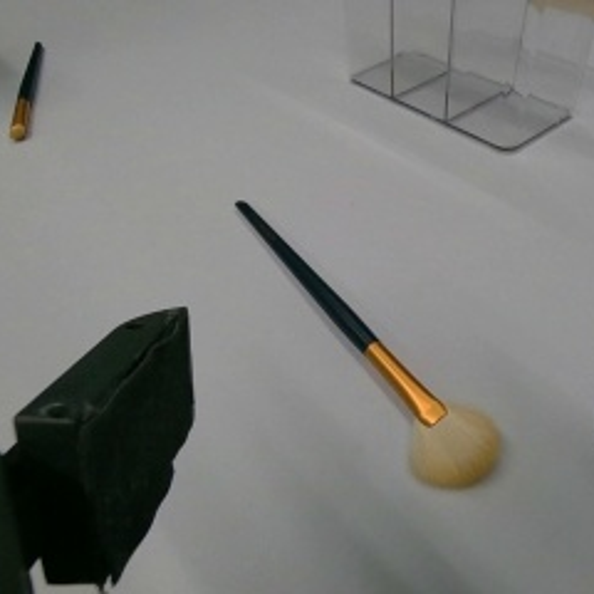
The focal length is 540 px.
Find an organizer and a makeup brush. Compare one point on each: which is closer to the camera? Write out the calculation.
Organizer: pixel (473, 60), depth ≈ 26.4 cm
Makeup brush: pixel (454, 441), depth ≈ 16.3 cm
Depths: 16.3 < 26.4
Closer to the camera: makeup brush
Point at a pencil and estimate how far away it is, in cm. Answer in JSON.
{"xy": [25, 100], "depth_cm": 34.2}
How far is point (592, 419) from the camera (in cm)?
16.7
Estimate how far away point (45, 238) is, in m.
0.252
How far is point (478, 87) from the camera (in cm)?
27.4
